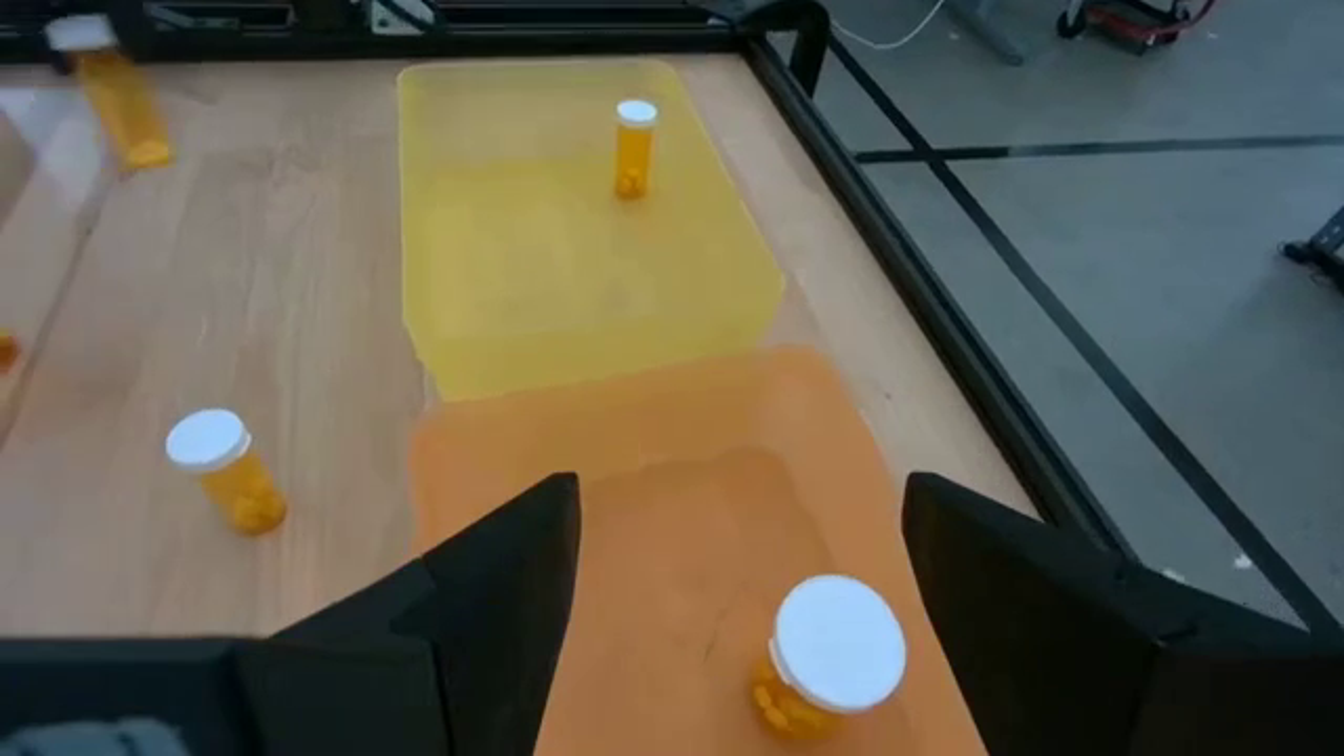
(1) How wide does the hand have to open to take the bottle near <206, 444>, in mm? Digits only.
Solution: 27
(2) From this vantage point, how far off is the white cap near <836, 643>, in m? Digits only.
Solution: 0.227
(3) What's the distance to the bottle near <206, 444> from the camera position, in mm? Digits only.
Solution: 258
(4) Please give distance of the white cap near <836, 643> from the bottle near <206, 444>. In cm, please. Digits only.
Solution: 24.3
